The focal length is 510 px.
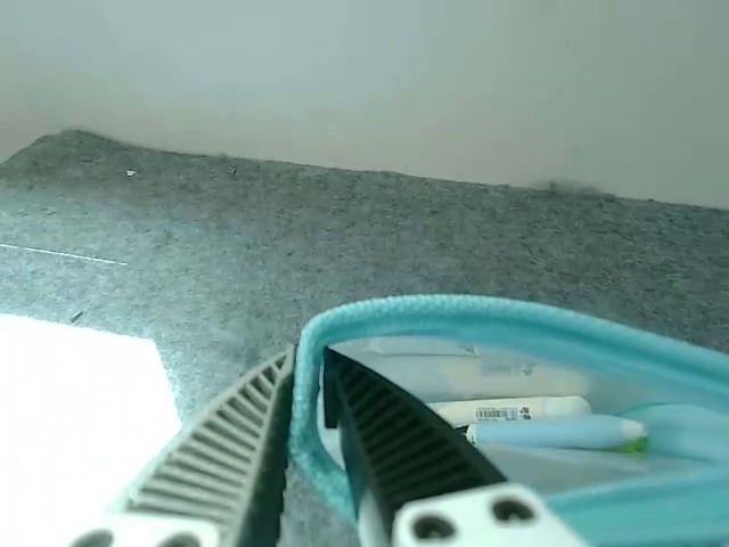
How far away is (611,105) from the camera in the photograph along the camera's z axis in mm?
468

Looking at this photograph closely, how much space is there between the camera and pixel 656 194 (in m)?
0.504

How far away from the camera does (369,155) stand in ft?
1.780

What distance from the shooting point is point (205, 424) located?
0.097 meters

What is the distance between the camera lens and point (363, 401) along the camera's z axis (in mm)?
105

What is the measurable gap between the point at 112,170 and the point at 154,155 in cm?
4.4

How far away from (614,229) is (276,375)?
16.49 inches

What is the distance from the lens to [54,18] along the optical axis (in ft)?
1.701

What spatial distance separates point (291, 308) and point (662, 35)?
15.05 inches

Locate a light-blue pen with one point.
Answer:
(559,432)

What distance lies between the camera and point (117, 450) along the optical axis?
29.6 centimetres

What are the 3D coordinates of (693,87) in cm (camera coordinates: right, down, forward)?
(28.6, -16.6, 44.8)

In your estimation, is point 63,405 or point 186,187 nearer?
point 63,405

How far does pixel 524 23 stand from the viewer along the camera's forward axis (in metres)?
0.447

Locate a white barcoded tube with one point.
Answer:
[506, 411]

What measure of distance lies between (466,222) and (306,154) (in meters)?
0.197

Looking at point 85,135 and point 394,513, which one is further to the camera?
point 85,135

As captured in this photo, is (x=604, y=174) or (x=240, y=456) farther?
(x=604, y=174)

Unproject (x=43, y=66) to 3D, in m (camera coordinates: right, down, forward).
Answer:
(-0.344, -0.227, 0.553)
